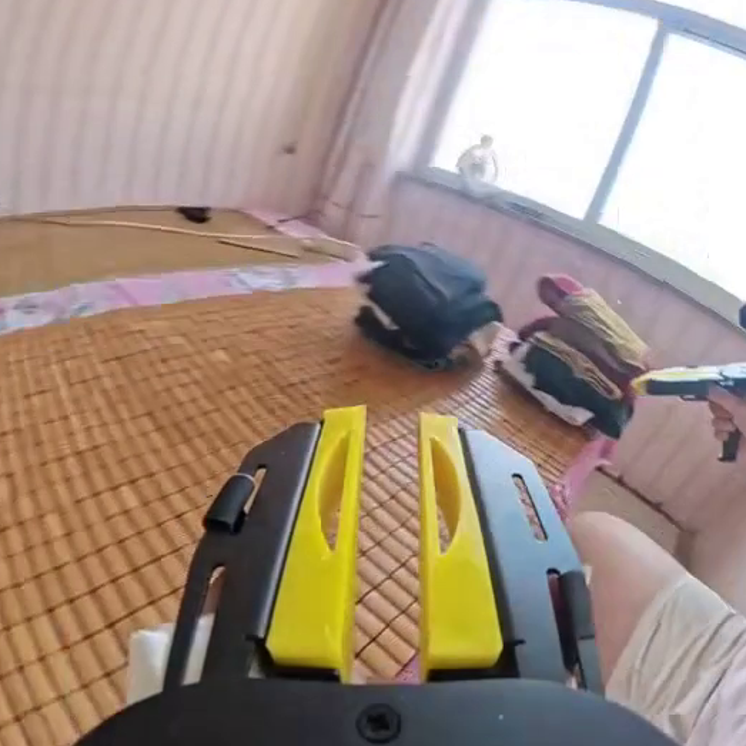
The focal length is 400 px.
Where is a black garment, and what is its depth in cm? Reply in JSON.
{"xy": [434, 303], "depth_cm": 76.5}
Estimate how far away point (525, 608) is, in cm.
6.7
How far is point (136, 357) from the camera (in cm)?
62.6
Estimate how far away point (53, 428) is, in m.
0.44
